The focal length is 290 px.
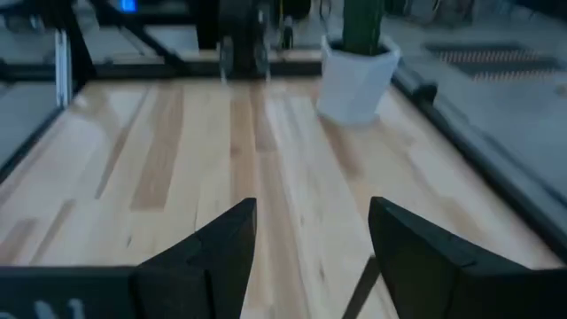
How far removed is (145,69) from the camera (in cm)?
66.9

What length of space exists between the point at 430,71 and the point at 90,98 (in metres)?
3.185

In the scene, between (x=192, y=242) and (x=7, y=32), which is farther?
(x=7, y=32)

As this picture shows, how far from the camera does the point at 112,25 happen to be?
67.0cm

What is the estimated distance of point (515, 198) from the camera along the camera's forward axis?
412mm

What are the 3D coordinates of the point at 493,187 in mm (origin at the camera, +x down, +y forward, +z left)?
(41, 444, -318)

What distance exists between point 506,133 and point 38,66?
273.1cm

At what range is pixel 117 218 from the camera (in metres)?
0.361

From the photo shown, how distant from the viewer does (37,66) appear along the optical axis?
0.687m

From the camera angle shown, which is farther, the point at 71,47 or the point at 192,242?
the point at 71,47

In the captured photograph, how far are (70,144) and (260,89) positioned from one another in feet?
1.202

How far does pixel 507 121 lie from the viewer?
7.620ft

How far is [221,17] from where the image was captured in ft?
2.047

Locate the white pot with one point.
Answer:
(360, 75)

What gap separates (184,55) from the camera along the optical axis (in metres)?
0.737

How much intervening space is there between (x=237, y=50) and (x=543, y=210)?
62.8 centimetres

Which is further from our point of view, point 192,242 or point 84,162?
point 84,162

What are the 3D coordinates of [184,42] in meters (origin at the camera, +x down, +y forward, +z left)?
(-0.465, 1.122, 0.405)
